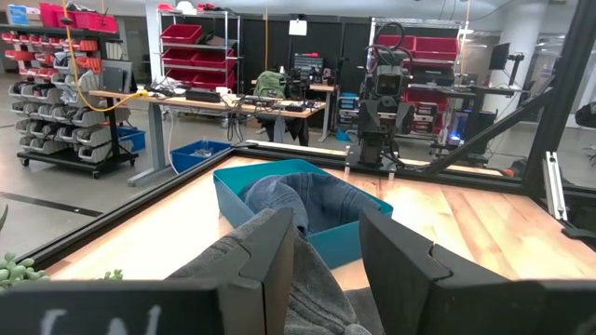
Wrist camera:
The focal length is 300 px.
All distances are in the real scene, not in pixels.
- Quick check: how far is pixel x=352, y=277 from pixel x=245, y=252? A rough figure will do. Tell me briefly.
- approx 0.33 metres
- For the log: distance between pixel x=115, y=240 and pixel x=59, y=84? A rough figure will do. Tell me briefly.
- 3.31 metres or so.
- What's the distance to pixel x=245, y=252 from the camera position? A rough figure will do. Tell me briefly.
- 0.07 metres, roughly.
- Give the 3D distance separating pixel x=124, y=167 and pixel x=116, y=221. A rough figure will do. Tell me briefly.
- About 3.42 metres apart.
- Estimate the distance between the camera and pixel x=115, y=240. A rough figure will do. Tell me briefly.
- The camera is 0.42 metres from pixel x=115, y=240.
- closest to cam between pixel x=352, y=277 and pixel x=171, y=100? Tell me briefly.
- Looks like pixel x=352, y=277.
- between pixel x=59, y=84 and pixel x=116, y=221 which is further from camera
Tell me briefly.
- It's pixel x=59, y=84.
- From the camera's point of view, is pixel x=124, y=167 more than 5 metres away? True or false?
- False
